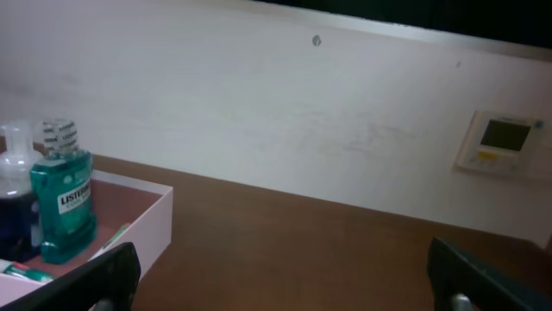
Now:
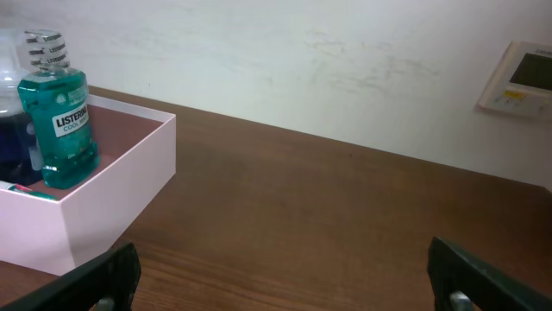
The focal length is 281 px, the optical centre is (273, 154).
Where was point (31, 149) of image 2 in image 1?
[33, 226]
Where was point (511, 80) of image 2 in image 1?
[482, 143]
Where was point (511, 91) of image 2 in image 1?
[483, 152]
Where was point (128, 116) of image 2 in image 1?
[128, 189]
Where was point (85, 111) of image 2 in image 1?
[88, 186]
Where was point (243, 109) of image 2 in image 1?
[237, 173]
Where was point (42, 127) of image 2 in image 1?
[47, 205]
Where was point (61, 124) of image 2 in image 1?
[65, 202]
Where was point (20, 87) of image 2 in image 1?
[32, 171]
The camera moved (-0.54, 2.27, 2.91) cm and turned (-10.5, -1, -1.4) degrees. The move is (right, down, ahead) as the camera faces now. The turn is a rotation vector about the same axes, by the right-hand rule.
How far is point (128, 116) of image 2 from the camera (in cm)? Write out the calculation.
In image 1: (128, 189)
Lens distortion: small
Without the rotation = (128, 189) rotated by (10.5, 1, 1.4) degrees = (135, 134)
Parallax in y = 134 - 116 = 18 px
Pixels from centre = 134 - 154 = -20 px
Depth = (focal length * move down - pixels from centre * move ahead) / parallax = (281 * 2.27 - (-20) * 2.91) / 18 = (637.87 - (-58.2)) / 18 = 696.07 / 18 = 38.7 cm
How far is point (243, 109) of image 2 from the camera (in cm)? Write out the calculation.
In image 1: (237, 173)
Lens distortion: small
Without the rotation = (237, 173) rotated by (10.5, 1, 1.4) degrees = (242, 121)
Parallax in y = 121 - 109 = 12 px
Pixels from centre = 121 - 154 = -33 px
Depth = (focal length * move down - pixels from centre * move ahead) / parallax = (281 * 2.27 - (-33) * 2.91) / 12 = (637.87 - (-96.03)) / 12 = 733.9 / 12 = 61.2 cm
